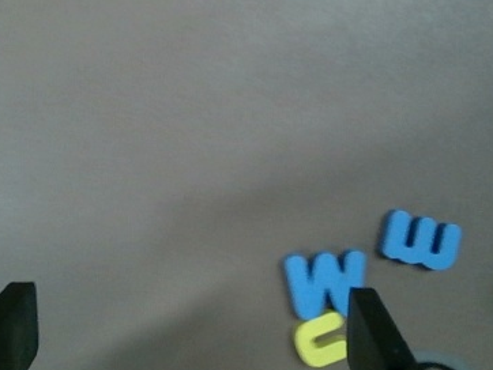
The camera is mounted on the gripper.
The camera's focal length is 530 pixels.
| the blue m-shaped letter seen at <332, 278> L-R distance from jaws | Right by 6 centimeters |
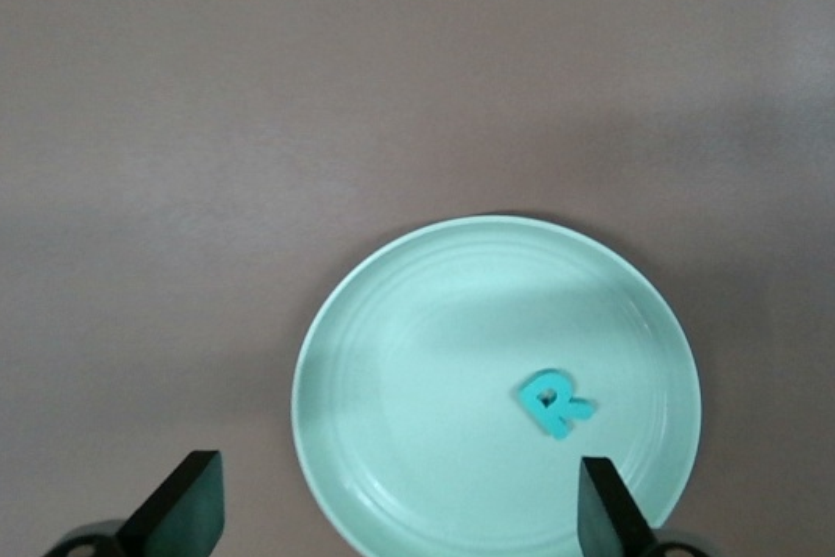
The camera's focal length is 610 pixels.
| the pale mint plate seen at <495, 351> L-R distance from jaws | Right by 4 centimeters |
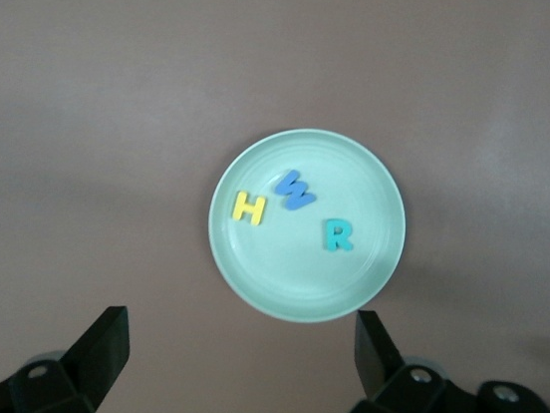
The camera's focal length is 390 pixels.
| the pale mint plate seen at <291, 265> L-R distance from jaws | Right by 4 centimeters |
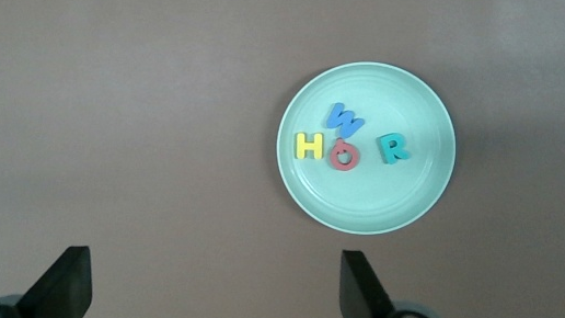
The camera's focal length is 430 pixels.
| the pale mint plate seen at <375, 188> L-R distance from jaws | Right by 17 centimeters |
